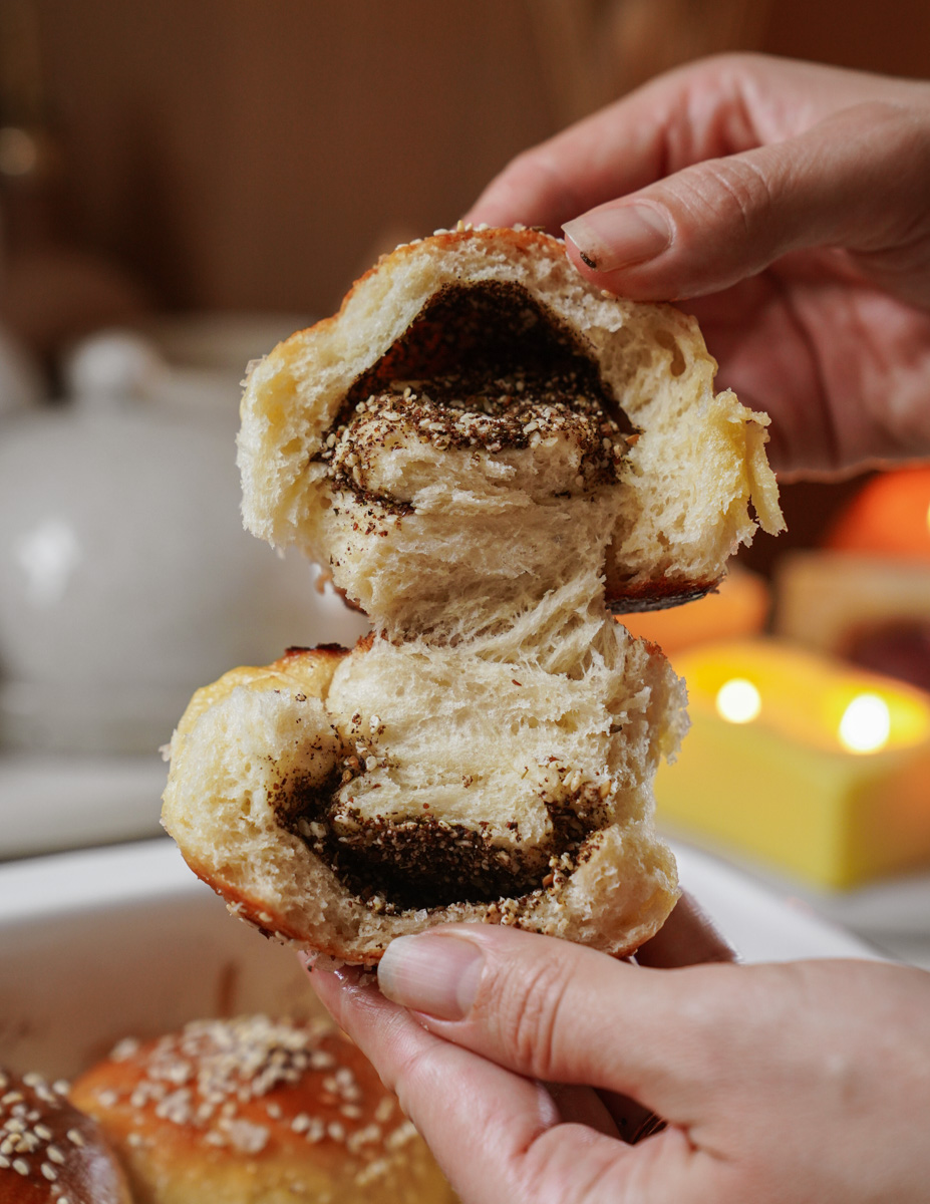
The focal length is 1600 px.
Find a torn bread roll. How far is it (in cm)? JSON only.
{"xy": [470, 603], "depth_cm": 25.8}
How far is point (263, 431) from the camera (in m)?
0.245
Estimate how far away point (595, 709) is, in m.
0.251
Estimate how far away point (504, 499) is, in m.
0.245
